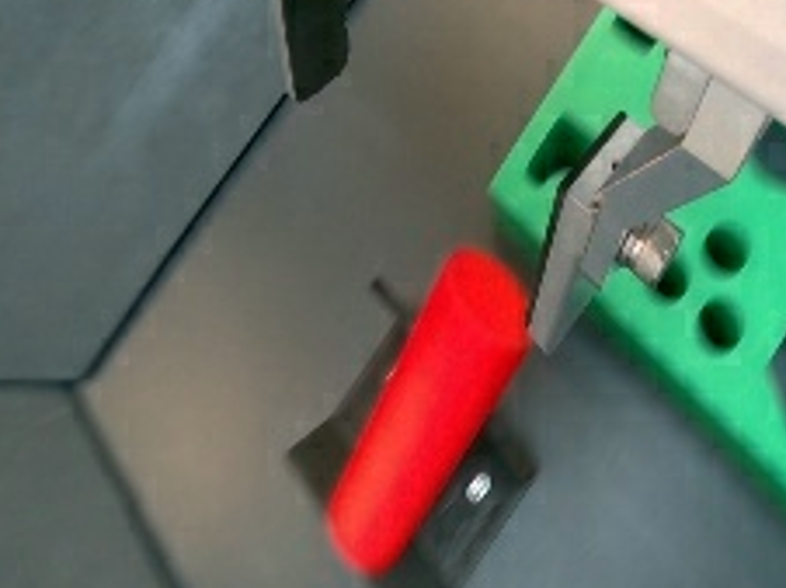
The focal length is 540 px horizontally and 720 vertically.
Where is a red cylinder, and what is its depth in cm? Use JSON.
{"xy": [471, 339], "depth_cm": 23.8}
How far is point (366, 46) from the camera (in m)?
0.429
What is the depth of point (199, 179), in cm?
42.9
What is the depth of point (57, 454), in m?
0.410
